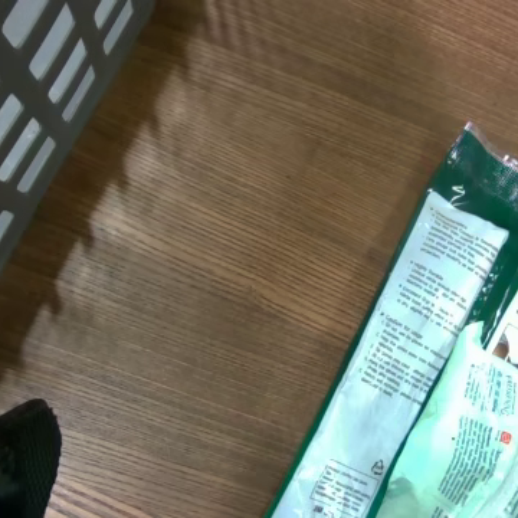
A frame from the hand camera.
Along the viewing direction, how far away is the packet at (495, 225)?
(a) 59 centimeters (b) 27 centimeters (c) 12 centimeters
(b) 27 centimeters
Estimate the left/right move needed to align the gripper with the packet at (495, 225).
(a) left: 11 centimeters (b) right: 11 centimeters
(b) right: 11 centimeters
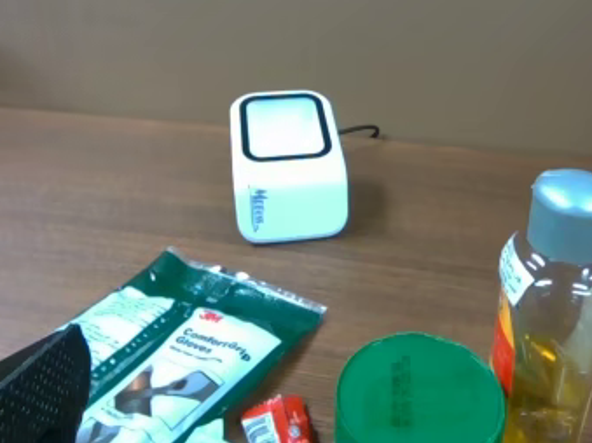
Along the viewing direction, how far away is the thin red packet?
(a) 29 centimeters (b) 14 centimeters
(a) 29 centimeters
Estimate the left/right move needed to align the gripper with the thin red packet.
(a) left: 5 centimeters (b) right: 5 centimeters
(a) left: 5 centimeters
